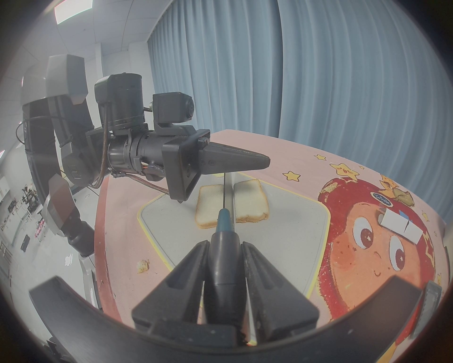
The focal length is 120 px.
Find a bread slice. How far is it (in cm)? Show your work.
Position in the image: (250, 200)
Edge pixels: (234, 202), (267, 199)
Apparent size = sqrt((267 - 234)^2 + (202 - 199)^2) = 33 px
Physical size: about 4.7 cm
Distance = focal length * physical size / apparent size = 120 * 4.7 / 33 = 17.1 cm
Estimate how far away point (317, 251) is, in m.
0.11
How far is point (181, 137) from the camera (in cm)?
10.5
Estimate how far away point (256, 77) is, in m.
0.75
